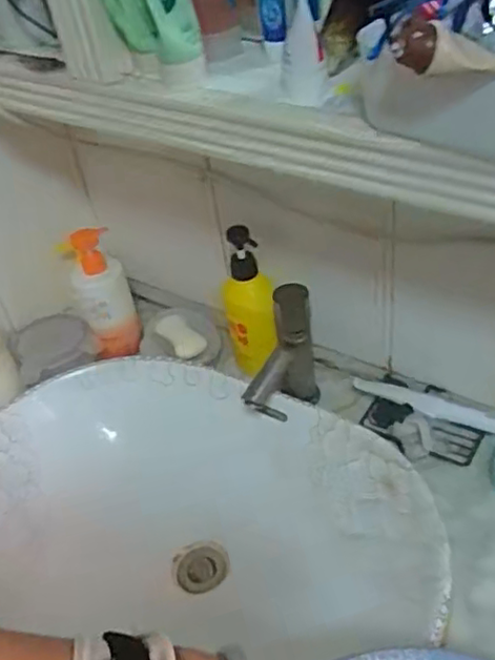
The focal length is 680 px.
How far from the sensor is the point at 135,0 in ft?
1.903

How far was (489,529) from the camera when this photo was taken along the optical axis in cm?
73.9

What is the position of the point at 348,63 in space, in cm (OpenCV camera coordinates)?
(8.8, -23.1, 58.5)

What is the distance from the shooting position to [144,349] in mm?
1012

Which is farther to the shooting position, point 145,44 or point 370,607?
point 370,607

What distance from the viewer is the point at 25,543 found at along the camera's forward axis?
33.39 inches

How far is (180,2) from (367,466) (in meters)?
0.518

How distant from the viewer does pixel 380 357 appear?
34.75 inches

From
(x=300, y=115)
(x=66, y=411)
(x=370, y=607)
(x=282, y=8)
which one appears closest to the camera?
(x=300, y=115)

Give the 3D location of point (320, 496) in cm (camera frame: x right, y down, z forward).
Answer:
(8.9, 20.3, 81.6)

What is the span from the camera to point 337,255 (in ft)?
2.666

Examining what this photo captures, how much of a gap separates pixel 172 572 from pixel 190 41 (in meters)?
0.613

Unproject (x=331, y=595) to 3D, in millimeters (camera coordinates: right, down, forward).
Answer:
(97, 306, 770)

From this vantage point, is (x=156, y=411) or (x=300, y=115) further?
(x=156, y=411)

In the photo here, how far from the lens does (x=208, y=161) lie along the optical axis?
2.711 feet

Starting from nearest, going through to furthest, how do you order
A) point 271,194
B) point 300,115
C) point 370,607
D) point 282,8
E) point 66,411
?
point 300,115 → point 282,8 → point 370,607 → point 271,194 → point 66,411

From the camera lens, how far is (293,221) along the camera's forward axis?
823mm

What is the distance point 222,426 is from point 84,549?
0.228 meters

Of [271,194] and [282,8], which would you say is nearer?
[282,8]

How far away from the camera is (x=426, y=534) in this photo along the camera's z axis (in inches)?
27.42

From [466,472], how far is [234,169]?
458 millimetres

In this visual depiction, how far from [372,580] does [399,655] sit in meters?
0.233

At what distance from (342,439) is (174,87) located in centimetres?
43.6
